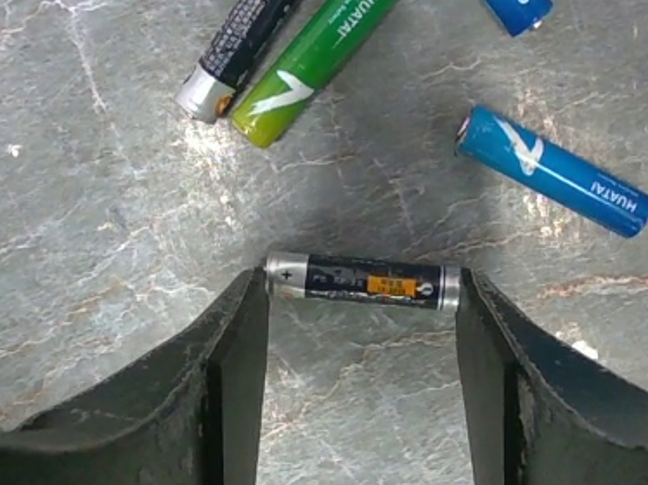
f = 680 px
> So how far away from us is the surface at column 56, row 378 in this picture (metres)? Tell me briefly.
Maybe 0.169 metres.
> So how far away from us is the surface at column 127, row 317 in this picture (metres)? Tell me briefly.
Maybe 0.163 metres.
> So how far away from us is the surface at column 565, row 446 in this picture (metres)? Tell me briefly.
Maybe 0.069 metres.
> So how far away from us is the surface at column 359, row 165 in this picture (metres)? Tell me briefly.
Maybe 0.147 metres.
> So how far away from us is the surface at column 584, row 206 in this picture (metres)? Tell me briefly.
Maybe 0.136 metres.
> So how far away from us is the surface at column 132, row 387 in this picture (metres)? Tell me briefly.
Maybe 0.092 metres.
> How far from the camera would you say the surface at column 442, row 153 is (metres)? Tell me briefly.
Around 0.144 metres.
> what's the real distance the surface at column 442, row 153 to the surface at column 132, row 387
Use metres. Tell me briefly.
Around 0.082 metres.
